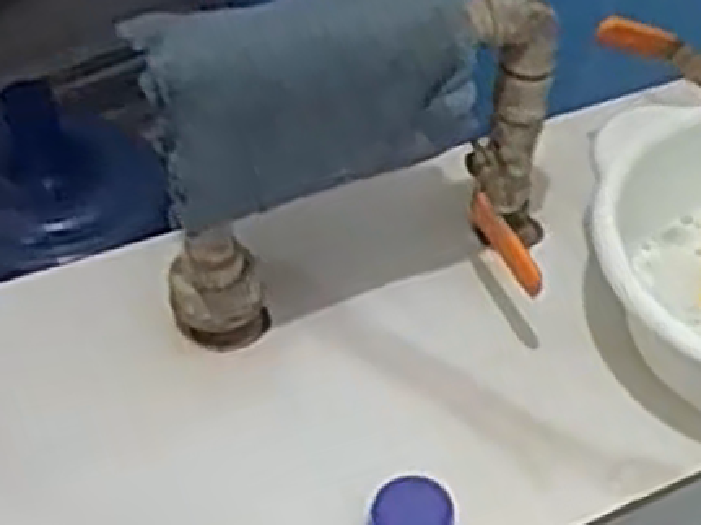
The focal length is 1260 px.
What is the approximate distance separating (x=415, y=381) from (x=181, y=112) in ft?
0.62

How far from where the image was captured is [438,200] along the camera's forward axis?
741 mm

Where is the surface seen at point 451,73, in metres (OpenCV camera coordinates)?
(0.047, -0.086, 0.578)

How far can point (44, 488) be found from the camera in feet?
1.99

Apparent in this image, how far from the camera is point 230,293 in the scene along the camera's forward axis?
0.64 metres

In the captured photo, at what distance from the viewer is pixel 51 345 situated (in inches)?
26.46

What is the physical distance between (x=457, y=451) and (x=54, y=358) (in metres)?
0.21

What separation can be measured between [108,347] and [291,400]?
0.340 ft

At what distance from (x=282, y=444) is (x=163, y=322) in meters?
0.10

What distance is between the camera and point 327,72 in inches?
22.27

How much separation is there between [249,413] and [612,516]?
18.3 centimetres

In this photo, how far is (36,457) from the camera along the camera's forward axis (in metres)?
0.62

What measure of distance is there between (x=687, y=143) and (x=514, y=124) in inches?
3.96

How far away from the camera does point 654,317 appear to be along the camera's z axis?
574mm

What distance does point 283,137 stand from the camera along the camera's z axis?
56.6 cm

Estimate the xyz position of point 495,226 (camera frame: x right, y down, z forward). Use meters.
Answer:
(0.075, -0.018, 0.643)

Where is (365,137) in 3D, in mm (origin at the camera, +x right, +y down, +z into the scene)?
(8, -56, 579)

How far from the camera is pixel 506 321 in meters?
0.68
